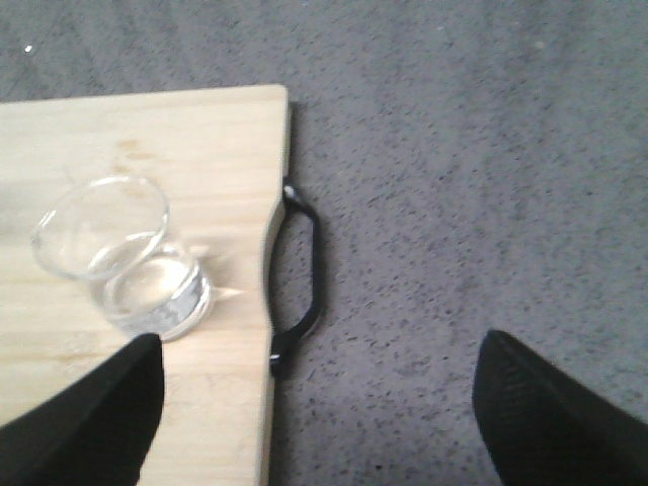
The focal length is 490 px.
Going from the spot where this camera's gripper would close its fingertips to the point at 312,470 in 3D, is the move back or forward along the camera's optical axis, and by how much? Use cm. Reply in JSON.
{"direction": "forward", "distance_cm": 7.5}

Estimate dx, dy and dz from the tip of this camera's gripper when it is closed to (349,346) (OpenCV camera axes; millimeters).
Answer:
(9, 20, 107)

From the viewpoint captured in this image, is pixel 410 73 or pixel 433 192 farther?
pixel 410 73

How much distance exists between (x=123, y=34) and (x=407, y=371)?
36.4 centimetres

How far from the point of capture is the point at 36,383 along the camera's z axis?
20.7 centimetres

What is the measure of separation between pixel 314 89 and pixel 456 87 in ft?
0.32

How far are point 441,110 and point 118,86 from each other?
235mm

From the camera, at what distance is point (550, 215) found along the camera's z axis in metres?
0.26

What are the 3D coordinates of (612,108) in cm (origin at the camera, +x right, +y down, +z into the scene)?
(17.3, -7.5, 30.4)

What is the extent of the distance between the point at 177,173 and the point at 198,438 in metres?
0.15

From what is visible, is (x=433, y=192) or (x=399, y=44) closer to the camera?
(x=433, y=192)

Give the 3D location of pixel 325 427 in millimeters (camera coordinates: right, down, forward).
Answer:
(-1, 79, 202)

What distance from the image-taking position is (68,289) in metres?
0.24

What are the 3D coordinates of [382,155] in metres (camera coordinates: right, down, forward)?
(0.033, -0.046, 0.299)

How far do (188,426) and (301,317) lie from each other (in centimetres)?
6.9

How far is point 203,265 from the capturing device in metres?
0.24

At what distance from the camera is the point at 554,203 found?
264 millimetres

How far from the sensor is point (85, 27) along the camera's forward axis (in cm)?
42.9

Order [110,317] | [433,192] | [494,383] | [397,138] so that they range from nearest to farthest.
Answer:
[494,383] → [110,317] → [433,192] → [397,138]

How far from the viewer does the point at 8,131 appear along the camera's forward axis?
319 mm

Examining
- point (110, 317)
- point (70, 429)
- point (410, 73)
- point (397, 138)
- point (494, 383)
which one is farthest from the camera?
point (410, 73)

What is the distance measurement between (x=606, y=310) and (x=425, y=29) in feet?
0.82

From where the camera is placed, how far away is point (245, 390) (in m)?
0.20

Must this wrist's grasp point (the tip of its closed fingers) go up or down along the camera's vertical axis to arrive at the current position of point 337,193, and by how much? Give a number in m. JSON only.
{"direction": "up", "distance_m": 0.054}

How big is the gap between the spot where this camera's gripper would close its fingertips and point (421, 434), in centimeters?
10.0

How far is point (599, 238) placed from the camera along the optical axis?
9.75 inches

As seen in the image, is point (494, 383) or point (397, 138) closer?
point (494, 383)
